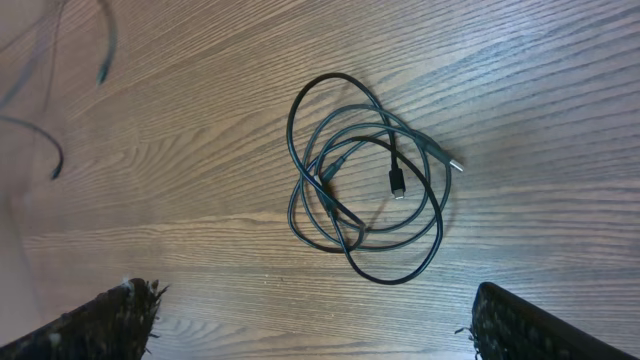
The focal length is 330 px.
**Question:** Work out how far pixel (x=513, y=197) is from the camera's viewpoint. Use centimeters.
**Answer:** 27.6 centimeters

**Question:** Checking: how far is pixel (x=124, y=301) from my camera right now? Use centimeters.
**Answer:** 8.0 centimeters

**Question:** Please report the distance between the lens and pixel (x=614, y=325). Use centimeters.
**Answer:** 26.0 centimeters

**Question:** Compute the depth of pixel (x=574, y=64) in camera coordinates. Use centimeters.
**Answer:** 24.2 centimeters

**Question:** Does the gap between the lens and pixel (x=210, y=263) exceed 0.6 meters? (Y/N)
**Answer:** N

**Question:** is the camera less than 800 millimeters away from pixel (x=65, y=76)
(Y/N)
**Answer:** Y

